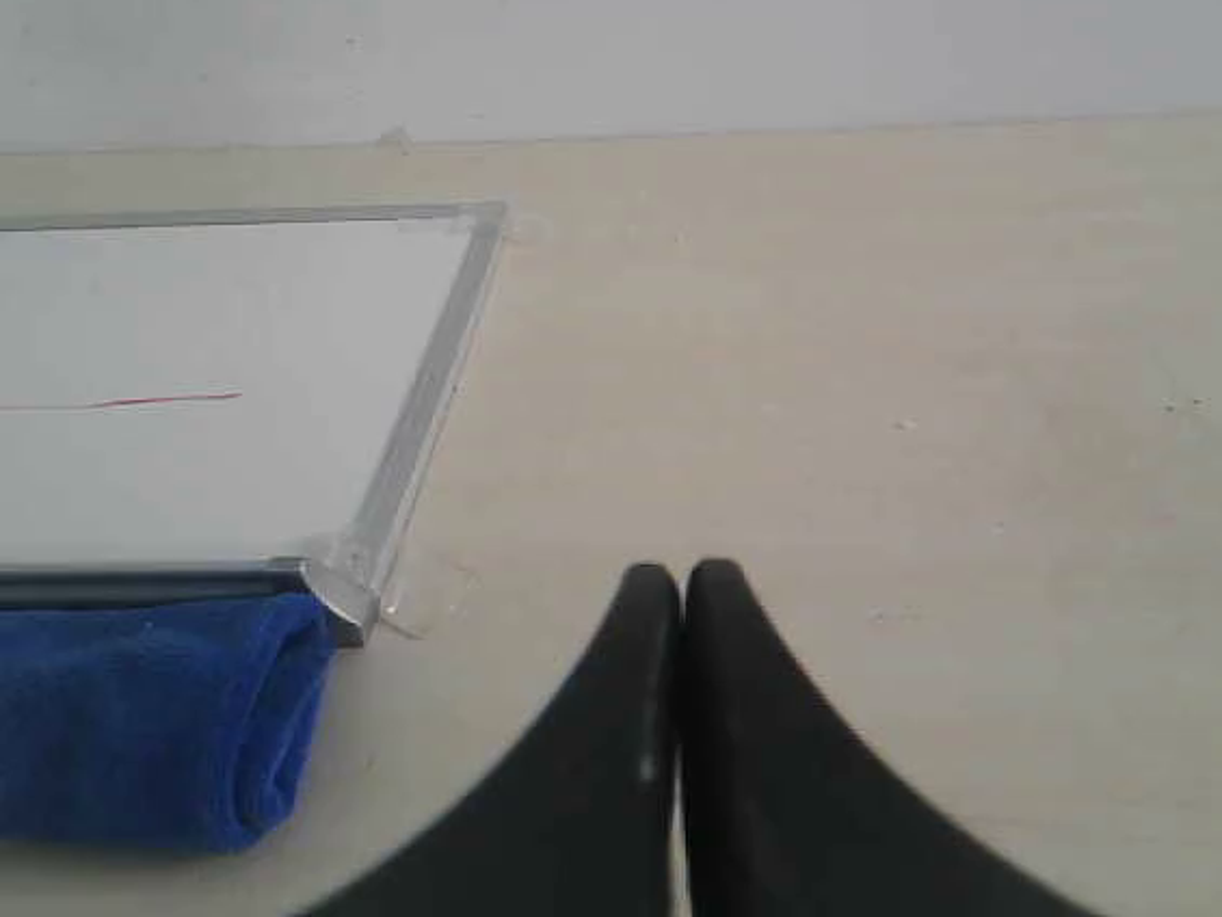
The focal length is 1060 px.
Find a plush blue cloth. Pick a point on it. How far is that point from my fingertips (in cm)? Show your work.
Where the fingertips would meet: pixel (684, 637), depth ≈ 12.0 cm
Plush blue cloth: pixel (156, 723), depth ≈ 28.2 cm
Ahead = object depth - fingertip depth = 28.2 - 12.0 = 16.2 cm
Right of the fingertips ≈ -13.9 cm
Down from the fingertips ≈ 6.5 cm
Straight-line distance = √(ahead² + right² + down²) = √(16.2² + (-13.9)² + 6.5²) = 22.3 cm
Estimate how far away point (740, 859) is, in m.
0.07
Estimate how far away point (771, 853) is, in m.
0.07
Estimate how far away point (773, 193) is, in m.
0.60
